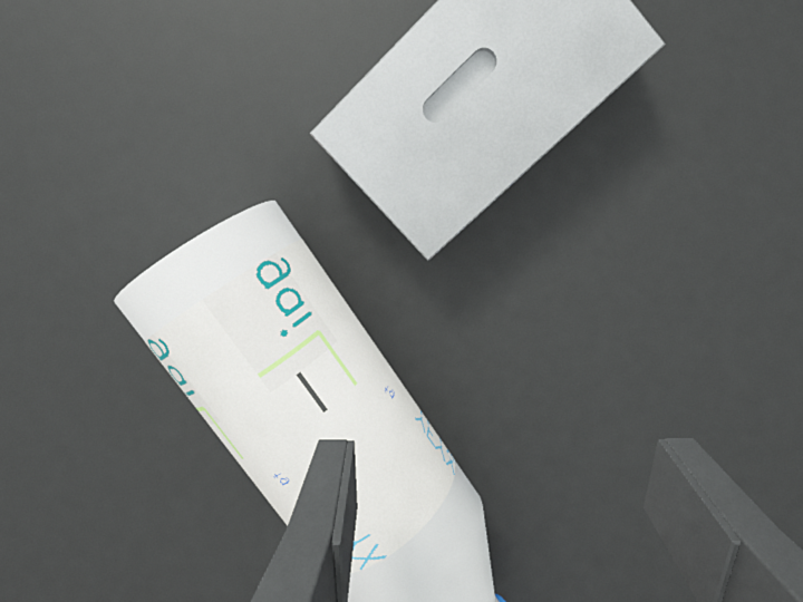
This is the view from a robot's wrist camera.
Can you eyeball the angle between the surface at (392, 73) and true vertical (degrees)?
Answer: 90 degrees.
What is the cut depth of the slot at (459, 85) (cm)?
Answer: 0.4 centimeters.
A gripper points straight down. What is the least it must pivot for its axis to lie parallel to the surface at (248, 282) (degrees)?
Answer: 55 degrees.
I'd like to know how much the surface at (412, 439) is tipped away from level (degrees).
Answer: 64 degrees.
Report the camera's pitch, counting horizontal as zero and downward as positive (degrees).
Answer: 77 degrees.
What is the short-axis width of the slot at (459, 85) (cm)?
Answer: 0.8 centimeters.
